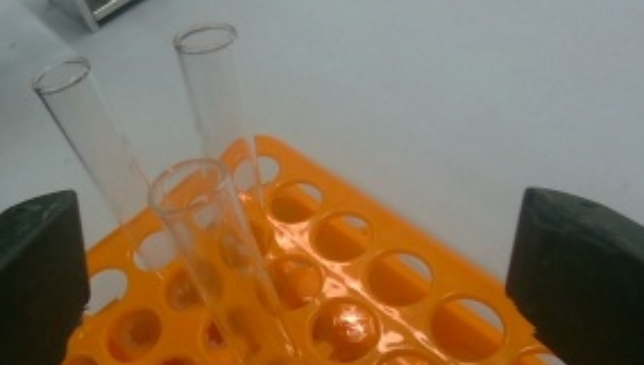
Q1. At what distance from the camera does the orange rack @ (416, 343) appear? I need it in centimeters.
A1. Approximately 12.8 cm

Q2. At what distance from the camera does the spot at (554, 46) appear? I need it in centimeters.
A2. Approximately 27.7 cm

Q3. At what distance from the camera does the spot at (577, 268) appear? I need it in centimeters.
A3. Approximately 8.0 cm

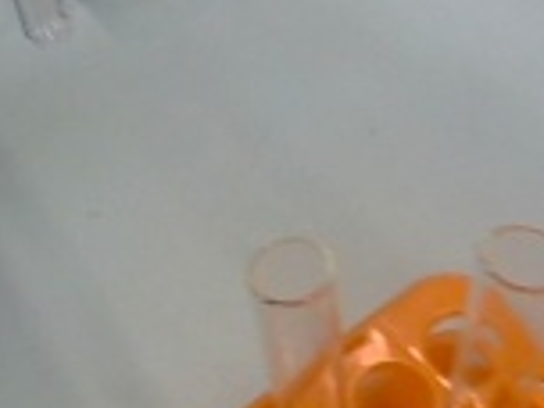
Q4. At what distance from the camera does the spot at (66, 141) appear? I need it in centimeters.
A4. Approximately 32.5 cm

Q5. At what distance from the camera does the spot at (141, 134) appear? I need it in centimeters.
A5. Approximately 32.2 cm

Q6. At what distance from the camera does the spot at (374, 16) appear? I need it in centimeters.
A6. Approximately 34.9 cm

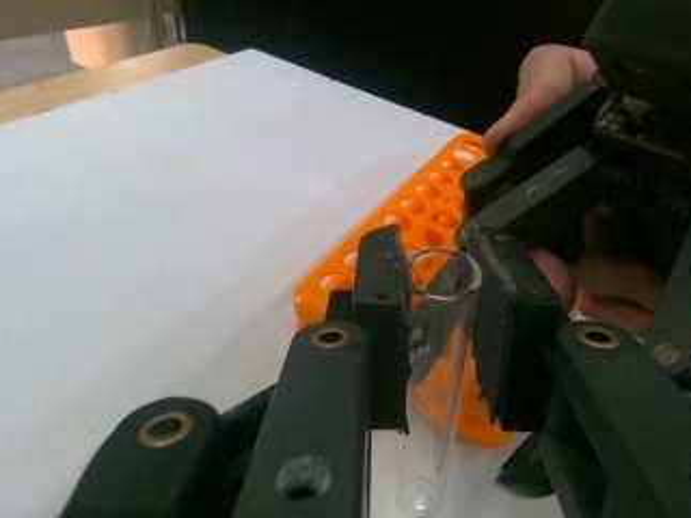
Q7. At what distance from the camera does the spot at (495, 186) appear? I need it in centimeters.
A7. Approximately 15.6 cm

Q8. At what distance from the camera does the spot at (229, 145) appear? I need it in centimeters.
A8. Approximately 42.6 cm

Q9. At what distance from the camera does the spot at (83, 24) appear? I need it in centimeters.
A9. Approximately 157.5 cm

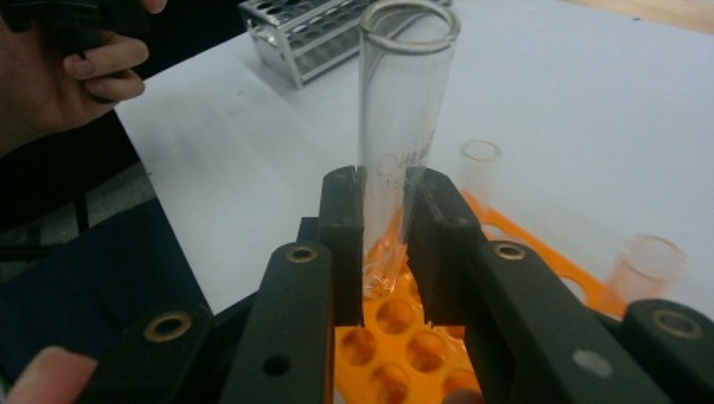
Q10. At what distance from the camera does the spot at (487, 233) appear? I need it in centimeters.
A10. Approximately 20.3 cm

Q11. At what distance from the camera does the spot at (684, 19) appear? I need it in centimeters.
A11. Approximately 39.8 cm

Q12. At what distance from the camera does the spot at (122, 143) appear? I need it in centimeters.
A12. Approximately 132.9 cm

